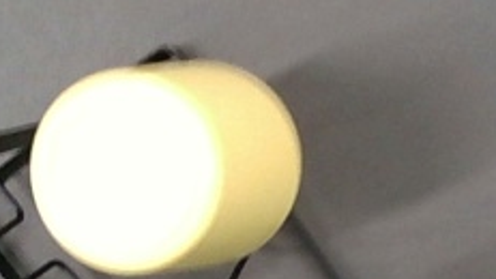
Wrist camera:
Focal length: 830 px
Is the horizontal gap from the yellow cup to the left edge bigger than half the image width? no
If the centre marker had to be moved to sit on the yellow cup, should the marker go left or right? left
